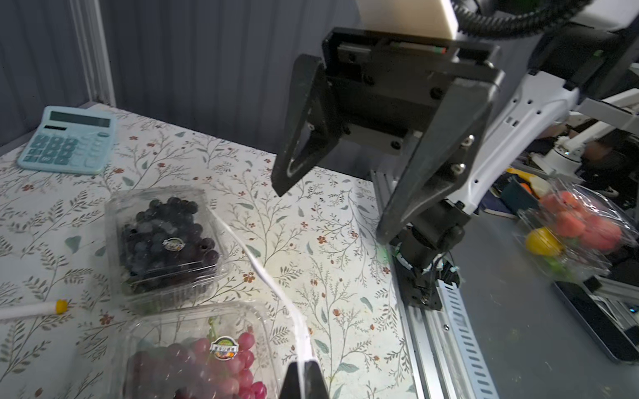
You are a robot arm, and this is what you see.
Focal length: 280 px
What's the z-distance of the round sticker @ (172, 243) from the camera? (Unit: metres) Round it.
0.33
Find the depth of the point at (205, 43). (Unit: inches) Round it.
25
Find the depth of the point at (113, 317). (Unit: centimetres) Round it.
31
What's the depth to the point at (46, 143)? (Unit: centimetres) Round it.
47
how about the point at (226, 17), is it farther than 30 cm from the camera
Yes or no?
yes
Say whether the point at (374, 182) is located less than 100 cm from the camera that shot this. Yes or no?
yes
